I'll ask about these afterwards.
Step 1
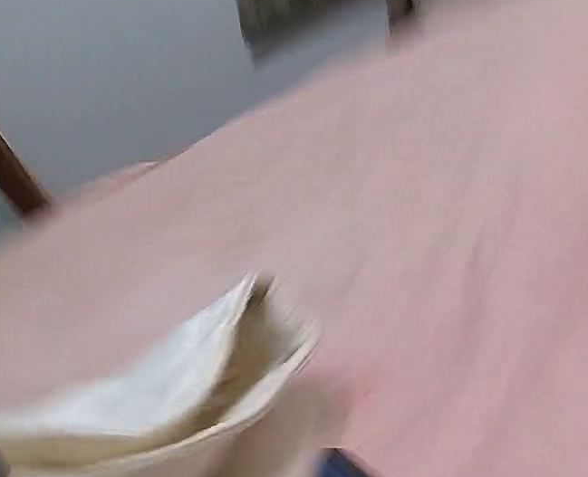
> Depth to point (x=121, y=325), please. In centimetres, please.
47.3 centimetres
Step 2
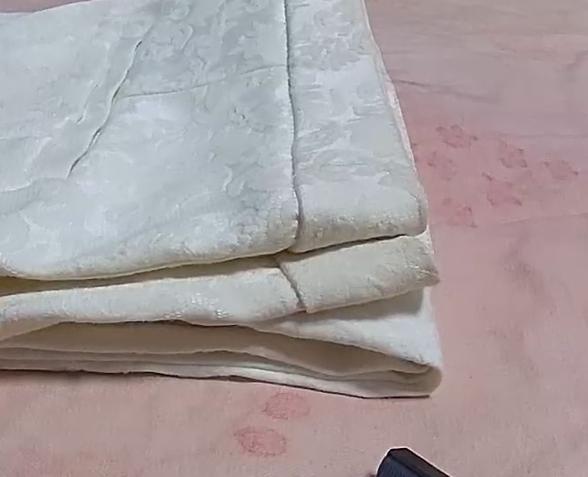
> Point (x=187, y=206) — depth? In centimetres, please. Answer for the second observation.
19.5 centimetres
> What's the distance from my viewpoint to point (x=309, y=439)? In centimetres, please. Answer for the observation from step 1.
23.5 centimetres
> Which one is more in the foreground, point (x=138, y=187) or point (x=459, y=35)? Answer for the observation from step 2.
Point (x=138, y=187)
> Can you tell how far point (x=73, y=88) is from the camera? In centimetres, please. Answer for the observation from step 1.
164.4 centimetres
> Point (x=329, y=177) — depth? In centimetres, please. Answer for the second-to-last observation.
49.1 centimetres
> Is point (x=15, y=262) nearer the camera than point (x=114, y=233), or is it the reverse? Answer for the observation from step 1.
Point (x=114, y=233)
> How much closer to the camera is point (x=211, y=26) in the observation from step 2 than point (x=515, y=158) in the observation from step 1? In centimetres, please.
7.9 centimetres
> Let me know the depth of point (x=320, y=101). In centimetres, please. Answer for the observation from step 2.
23.7 centimetres
